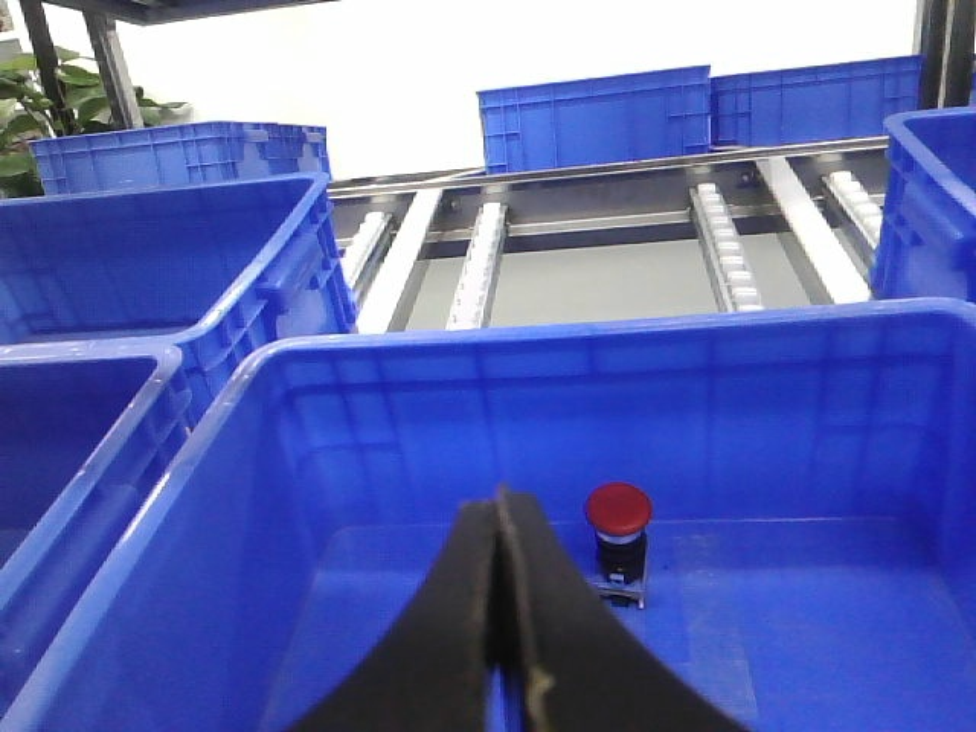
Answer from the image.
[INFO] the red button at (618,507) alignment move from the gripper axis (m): right: 0.074, then down: 0.170
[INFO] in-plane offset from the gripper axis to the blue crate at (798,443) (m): right: 0.191, then down: 0.150
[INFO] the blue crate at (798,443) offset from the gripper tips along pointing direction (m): 0.325
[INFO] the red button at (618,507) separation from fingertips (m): 0.338
